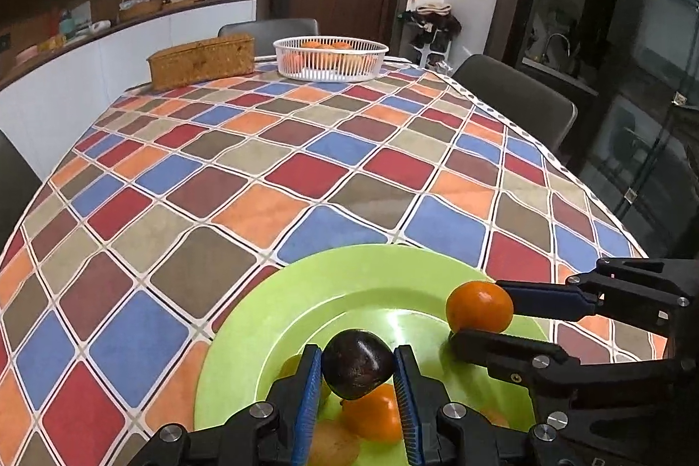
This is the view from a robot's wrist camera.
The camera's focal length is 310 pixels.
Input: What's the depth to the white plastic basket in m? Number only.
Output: 0.530
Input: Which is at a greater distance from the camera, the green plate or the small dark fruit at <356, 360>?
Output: green plate
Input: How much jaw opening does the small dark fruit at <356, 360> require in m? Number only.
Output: 0.027
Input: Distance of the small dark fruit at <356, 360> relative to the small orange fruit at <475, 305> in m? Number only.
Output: 0.068
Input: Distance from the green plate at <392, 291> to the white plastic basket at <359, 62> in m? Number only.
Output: 0.563
